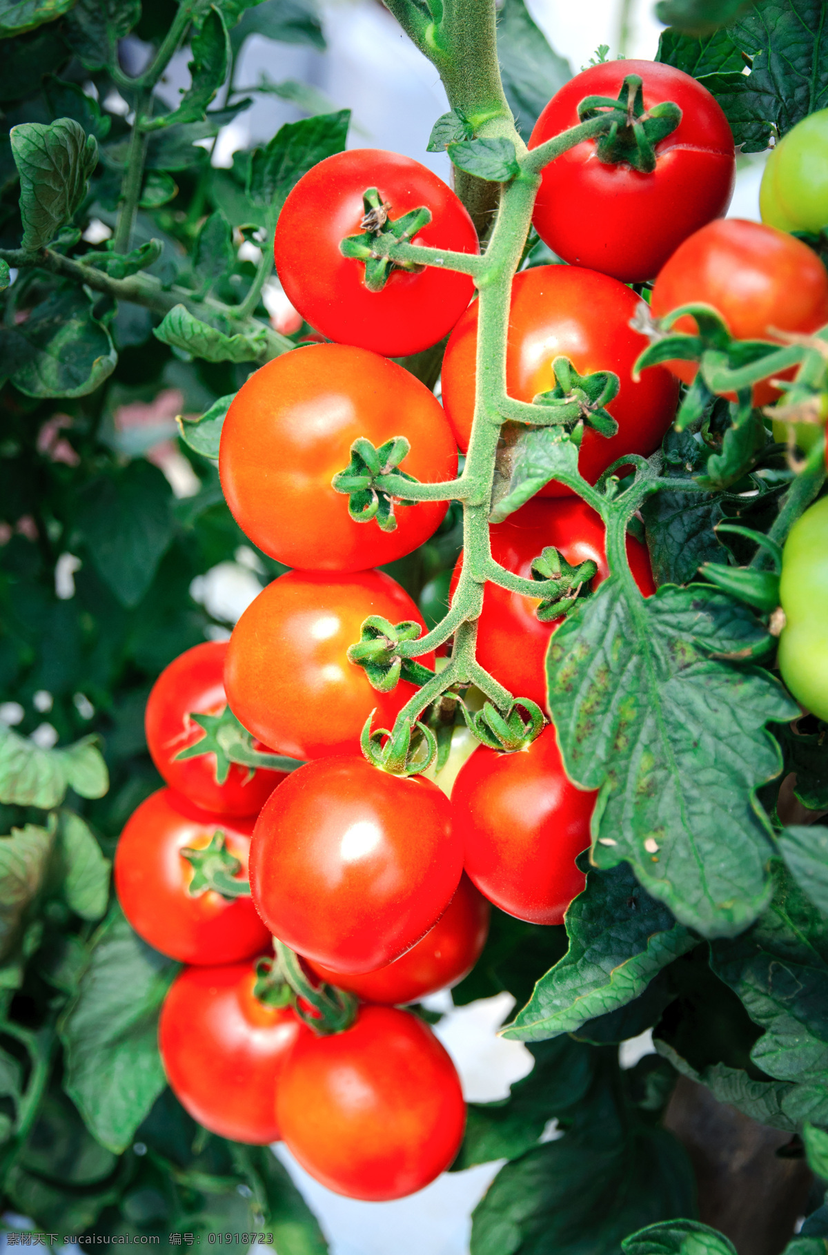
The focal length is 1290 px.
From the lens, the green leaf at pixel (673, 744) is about 24 cm away.
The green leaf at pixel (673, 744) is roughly 4 cm across.
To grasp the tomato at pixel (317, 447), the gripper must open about 5 cm.
